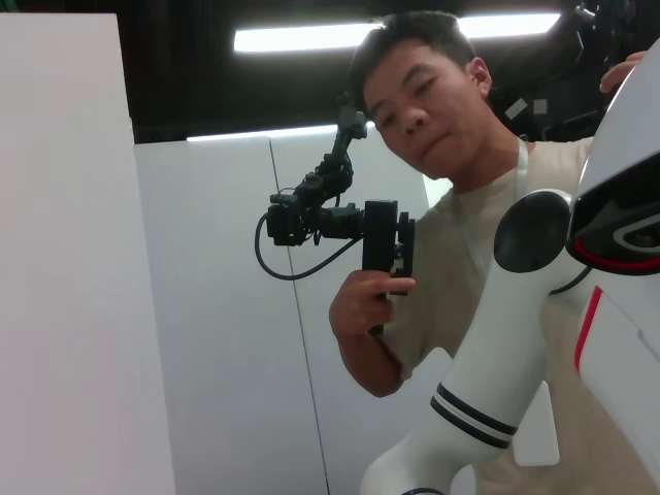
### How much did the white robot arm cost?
The photo can't show what the robot arm cost.

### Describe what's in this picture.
A dark-haired person looks down while holding a black handheld device with a cable, next to a white robot arm with black bands and in front of white panels.

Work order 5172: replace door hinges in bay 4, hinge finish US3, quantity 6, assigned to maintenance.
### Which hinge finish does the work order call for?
The work order calls for hinge finish US3.

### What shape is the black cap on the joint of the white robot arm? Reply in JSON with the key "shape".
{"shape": "round"}

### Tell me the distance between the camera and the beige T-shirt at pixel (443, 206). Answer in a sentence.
The camera sees the beige T-shirt at pixel (443, 206) at a depth of 94.0cm.

